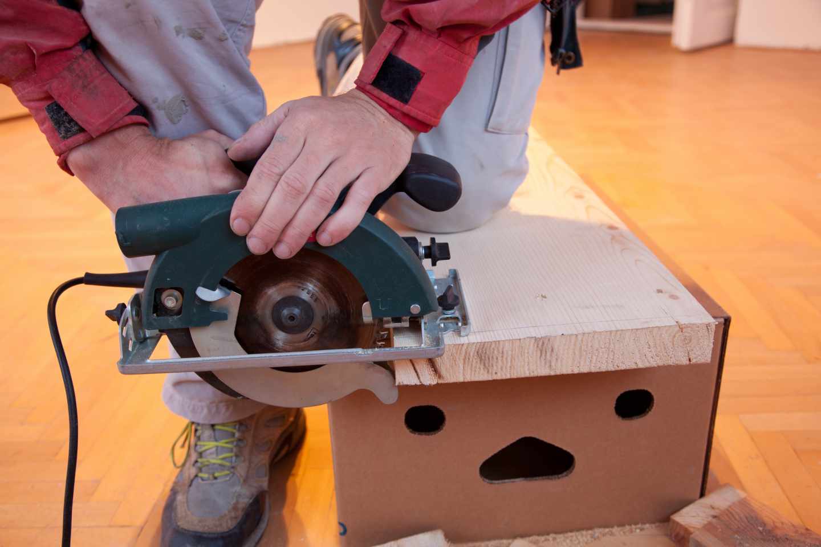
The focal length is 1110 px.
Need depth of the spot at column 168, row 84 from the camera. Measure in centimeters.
Close to 94.9cm.
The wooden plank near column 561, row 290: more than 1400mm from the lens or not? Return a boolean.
False
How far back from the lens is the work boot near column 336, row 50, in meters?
Close to 1.775m.
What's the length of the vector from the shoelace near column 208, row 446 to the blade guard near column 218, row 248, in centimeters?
About 32.5cm.
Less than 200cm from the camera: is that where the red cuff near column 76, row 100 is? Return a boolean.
True
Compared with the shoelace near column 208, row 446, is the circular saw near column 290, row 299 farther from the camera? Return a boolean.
False
